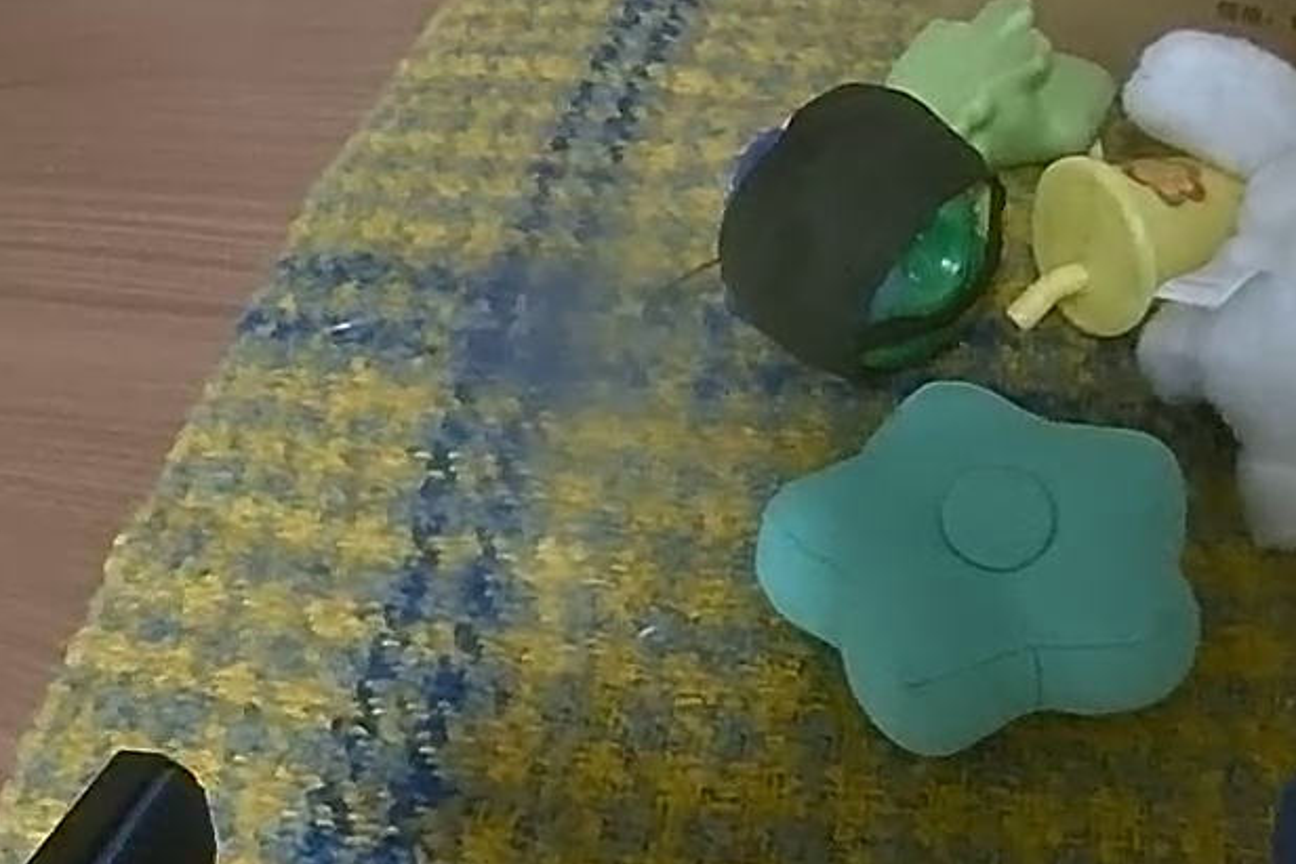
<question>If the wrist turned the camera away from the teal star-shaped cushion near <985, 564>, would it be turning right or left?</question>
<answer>left</answer>
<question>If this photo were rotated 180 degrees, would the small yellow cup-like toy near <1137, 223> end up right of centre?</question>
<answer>no</answer>
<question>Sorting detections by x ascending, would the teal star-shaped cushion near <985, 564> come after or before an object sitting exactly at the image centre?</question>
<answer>after</answer>
